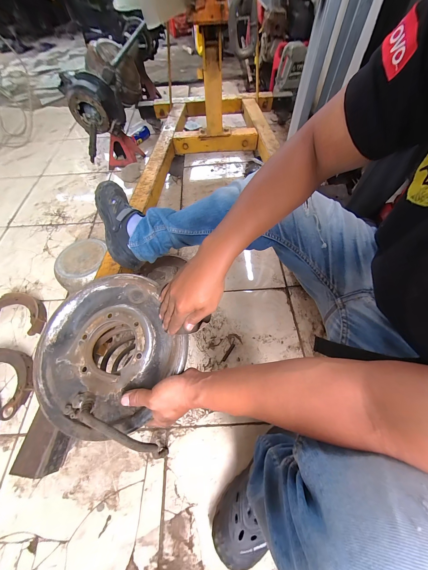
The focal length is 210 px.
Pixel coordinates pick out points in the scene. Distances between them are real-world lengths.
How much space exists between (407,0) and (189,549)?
1.80 m

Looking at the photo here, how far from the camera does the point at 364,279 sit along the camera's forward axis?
0.35m

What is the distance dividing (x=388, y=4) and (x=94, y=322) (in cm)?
139.5

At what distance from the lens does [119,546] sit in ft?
1.46

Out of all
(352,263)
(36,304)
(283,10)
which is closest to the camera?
(352,263)

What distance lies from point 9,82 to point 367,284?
107.19 inches

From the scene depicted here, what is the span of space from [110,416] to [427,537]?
36.1 centimetres

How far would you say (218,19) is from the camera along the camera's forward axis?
0.60 m

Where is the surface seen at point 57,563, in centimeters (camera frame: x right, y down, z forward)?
(-32.8, 58.5, 43.4)

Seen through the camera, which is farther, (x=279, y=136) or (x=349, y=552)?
(x=279, y=136)

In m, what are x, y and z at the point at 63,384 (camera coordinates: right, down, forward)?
(-0.255, 0.169, 0.352)

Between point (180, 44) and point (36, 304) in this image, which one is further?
point (180, 44)

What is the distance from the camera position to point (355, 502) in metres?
0.15

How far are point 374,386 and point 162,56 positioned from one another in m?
2.57

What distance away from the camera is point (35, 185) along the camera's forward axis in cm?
104.6

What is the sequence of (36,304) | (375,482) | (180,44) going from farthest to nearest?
(180,44), (36,304), (375,482)

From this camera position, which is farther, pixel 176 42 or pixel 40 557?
pixel 176 42

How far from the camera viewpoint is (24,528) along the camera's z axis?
0.46 metres

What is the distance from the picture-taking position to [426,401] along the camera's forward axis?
162mm

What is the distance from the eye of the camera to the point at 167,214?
574 mm

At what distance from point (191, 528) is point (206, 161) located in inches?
59.08

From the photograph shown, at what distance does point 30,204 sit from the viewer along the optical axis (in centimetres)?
99.8

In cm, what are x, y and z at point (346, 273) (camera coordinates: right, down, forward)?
(23.4, -2.0, 36.5)
